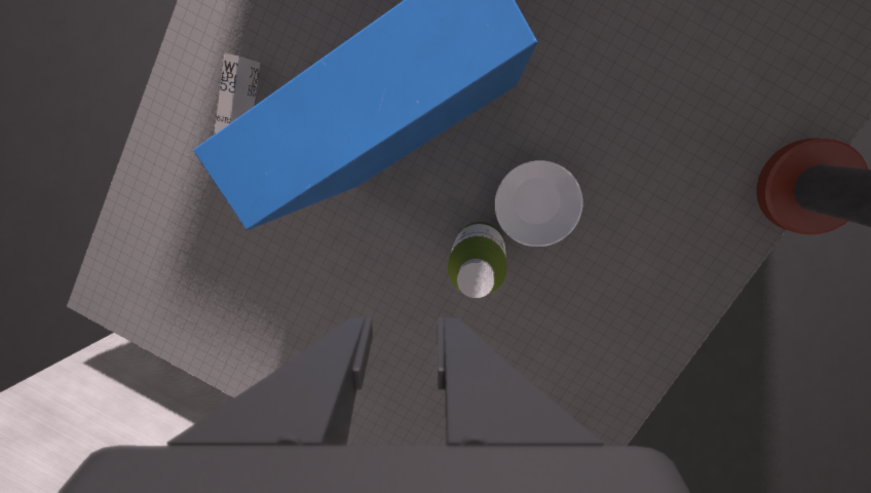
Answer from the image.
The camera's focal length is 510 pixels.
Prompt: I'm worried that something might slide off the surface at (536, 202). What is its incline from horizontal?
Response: 0°

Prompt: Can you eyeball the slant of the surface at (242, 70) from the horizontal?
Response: 90°

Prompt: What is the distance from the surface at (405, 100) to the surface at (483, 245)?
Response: 19.5 centimeters

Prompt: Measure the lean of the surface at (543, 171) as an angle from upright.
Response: 41°

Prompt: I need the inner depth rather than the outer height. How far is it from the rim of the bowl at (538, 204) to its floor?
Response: 2.4 centimeters

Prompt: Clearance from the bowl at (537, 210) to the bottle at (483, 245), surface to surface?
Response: 0.6 centimeters

